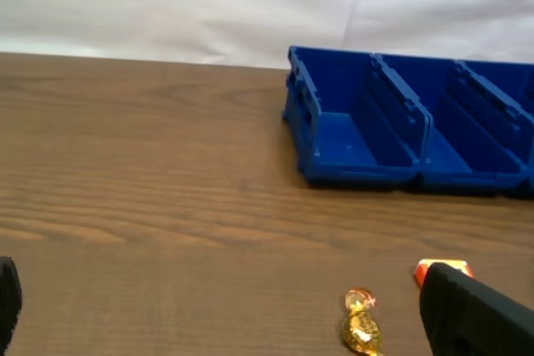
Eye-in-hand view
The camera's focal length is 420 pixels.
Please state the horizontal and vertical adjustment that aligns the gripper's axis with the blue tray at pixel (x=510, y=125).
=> right 25.9 centimetres, down 9.0 centimetres
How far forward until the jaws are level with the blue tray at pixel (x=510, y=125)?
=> 29.3 centimetres
